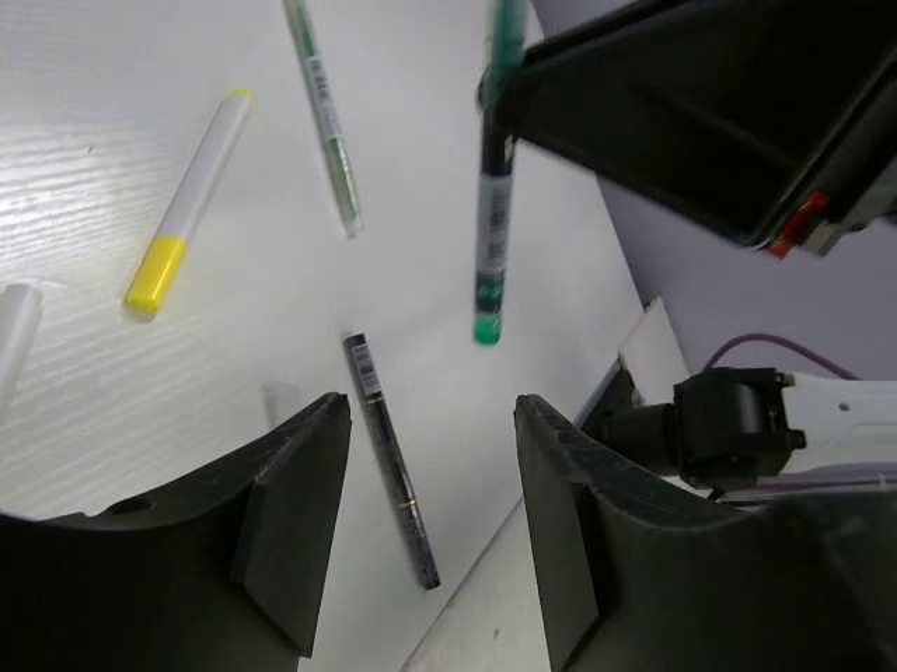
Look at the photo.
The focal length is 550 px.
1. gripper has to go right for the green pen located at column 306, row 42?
no
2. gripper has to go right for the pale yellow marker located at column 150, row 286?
no
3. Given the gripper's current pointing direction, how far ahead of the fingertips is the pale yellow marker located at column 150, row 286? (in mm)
67 mm
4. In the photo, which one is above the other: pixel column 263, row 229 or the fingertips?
pixel column 263, row 229
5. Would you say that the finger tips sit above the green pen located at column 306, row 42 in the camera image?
no
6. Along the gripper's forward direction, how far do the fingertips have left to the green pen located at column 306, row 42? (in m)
0.244 m
